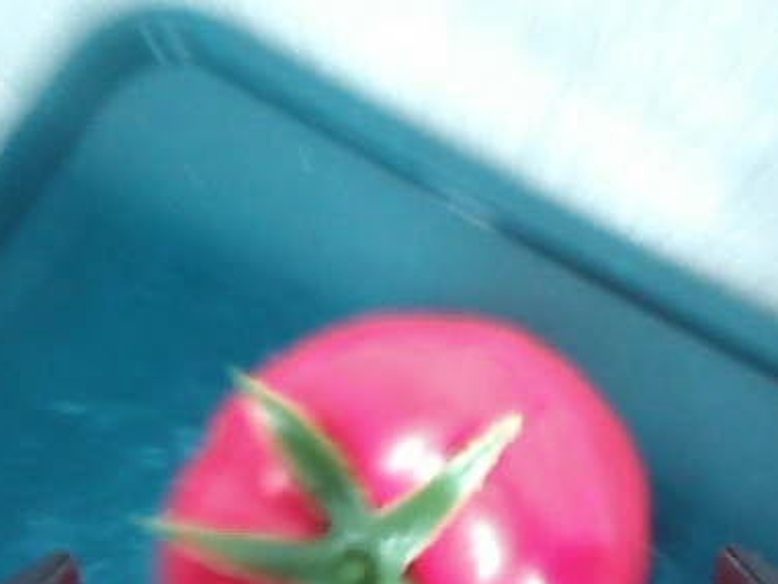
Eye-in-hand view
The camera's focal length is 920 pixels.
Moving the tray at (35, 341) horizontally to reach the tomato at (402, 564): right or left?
right

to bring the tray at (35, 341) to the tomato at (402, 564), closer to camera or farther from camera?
closer

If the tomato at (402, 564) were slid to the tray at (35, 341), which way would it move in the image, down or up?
up

